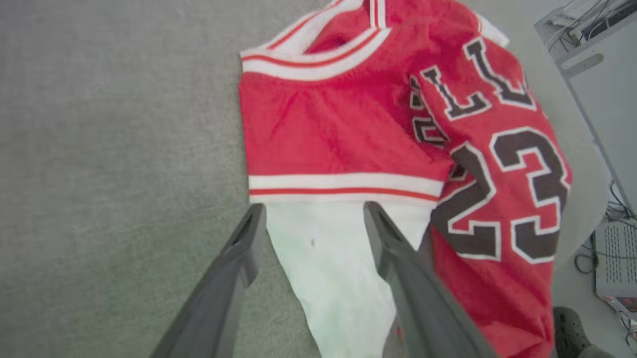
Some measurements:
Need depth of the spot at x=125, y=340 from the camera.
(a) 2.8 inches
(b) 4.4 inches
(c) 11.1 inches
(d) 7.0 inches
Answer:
b
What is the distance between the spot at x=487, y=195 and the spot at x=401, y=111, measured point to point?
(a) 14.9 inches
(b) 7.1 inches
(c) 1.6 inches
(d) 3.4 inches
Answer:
d
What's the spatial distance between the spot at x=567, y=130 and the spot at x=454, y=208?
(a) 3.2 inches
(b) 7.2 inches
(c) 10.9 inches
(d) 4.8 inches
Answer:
c
